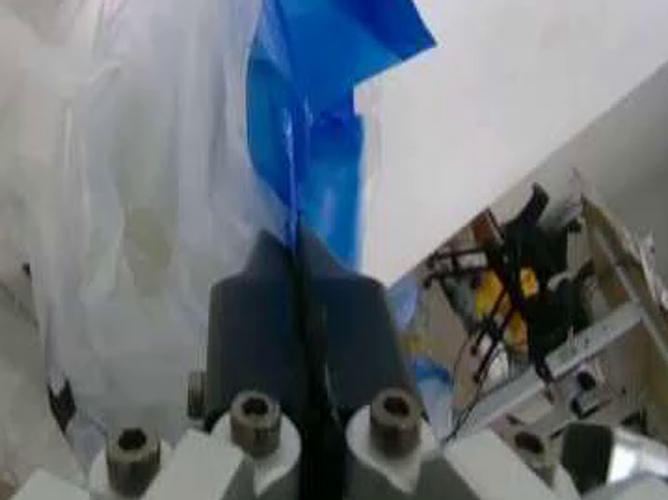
the point at (274, 43) camera range: 13.0 centimetres
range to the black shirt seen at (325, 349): no black shirt visible
camera depth of the blue strip seen at (304, 13): 12.9 centimetres
